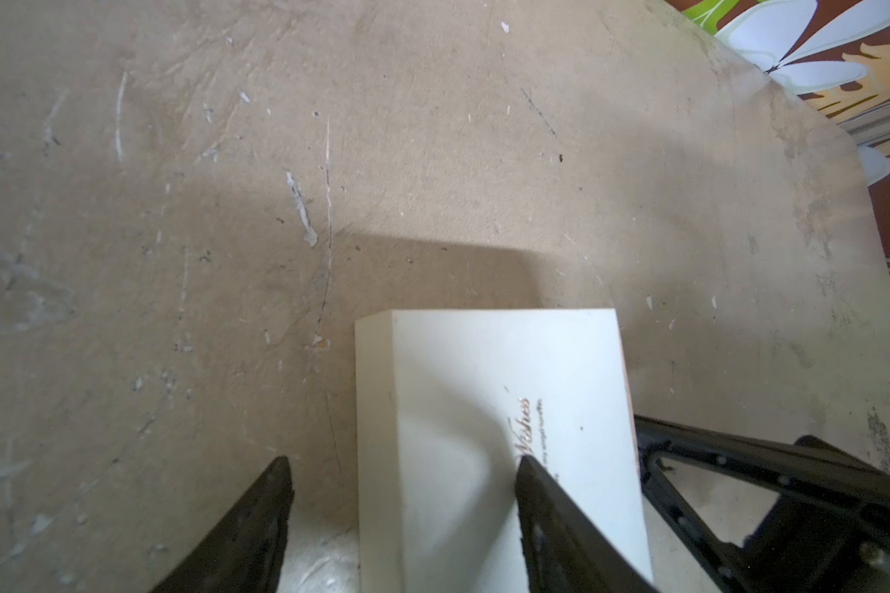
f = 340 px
The left/right displacement of the jewelry box at pixel [451, 383] relative to the tool tip is 0.5 in to the right.
To be level with the jewelry box at pixel [451, 383], the gripper must still advance 0.3 in.
To bring the jaws onto the jewelry box at pixel [451, 383] vertically in the wrist view, the gripper should travel 1.0 in up.
